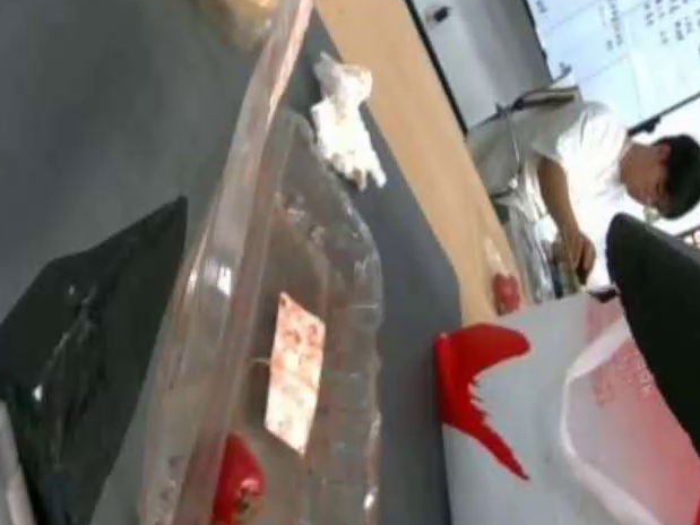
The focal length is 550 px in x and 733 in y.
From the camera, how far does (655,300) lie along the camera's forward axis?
0.107m

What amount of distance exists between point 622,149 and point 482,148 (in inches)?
22.03

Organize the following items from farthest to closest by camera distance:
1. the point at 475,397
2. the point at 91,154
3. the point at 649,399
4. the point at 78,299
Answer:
the point at 475,397, the point at 649,399, the point at 91,154, the point at 78,299

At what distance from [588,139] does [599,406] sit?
2.024 metres

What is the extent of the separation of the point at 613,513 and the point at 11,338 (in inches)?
11.36

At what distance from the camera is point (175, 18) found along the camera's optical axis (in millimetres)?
271

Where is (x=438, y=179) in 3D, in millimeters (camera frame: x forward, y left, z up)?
(625, -101, 72)

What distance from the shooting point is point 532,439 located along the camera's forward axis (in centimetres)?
35.7

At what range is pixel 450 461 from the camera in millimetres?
410

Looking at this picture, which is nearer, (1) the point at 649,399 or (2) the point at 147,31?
(2) the point at 147,31

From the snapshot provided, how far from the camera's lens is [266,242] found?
0.272 meters

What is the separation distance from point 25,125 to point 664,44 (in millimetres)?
3255

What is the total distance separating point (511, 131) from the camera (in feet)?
7.693

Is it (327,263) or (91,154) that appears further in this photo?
(327,263)

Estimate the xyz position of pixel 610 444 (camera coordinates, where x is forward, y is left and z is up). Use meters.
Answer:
(0.312, -0.147, -0.077)

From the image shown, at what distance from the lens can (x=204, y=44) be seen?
28.5 centimetres

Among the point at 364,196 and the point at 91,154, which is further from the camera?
the point at 364,196

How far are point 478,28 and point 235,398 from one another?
319.3cm

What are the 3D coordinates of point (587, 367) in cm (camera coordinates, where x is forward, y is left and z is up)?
(30.9, -13.3, -4.4)

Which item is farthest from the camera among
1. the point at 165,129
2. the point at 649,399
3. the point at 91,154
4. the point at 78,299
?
the point at 649,399

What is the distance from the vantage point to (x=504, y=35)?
3.137 metres

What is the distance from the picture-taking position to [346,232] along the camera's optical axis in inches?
12.64

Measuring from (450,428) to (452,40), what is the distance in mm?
3015
